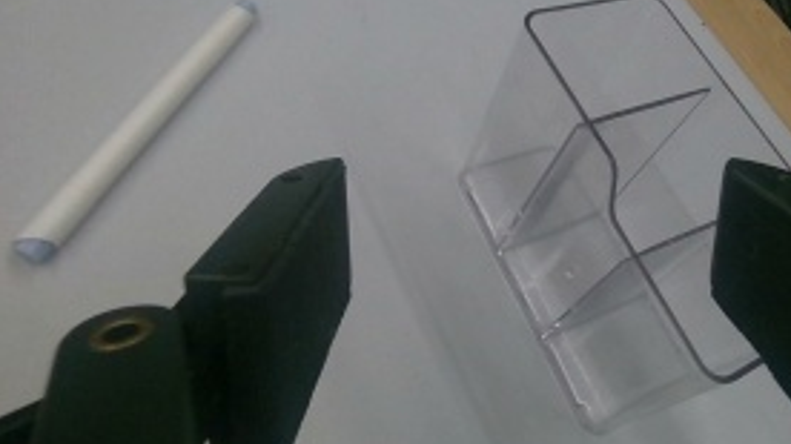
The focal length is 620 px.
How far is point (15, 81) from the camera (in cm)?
25.6
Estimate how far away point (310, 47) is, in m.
0.31
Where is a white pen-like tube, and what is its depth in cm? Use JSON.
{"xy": [50, 224], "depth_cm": 21.8}
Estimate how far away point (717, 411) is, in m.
0.26
